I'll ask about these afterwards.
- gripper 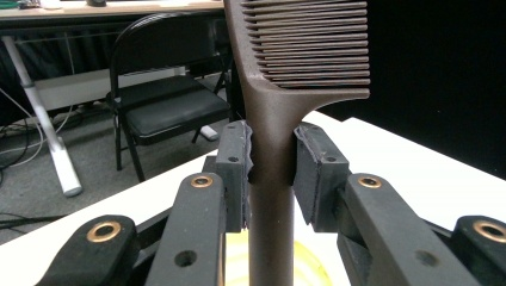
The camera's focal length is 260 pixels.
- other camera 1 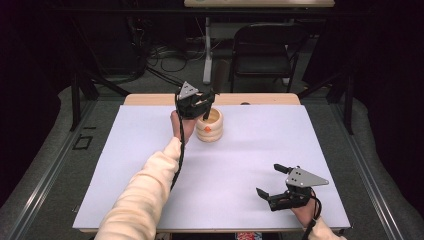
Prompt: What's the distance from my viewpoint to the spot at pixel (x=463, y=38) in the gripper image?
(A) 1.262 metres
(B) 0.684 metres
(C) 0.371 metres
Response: B

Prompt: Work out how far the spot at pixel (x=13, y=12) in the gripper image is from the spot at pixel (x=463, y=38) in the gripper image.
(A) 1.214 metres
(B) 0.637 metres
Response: A

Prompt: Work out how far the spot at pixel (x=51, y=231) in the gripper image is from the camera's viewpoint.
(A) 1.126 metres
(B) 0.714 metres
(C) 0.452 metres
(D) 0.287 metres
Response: D

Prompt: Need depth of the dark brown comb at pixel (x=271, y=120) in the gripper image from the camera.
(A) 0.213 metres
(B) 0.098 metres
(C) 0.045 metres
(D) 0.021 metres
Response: B

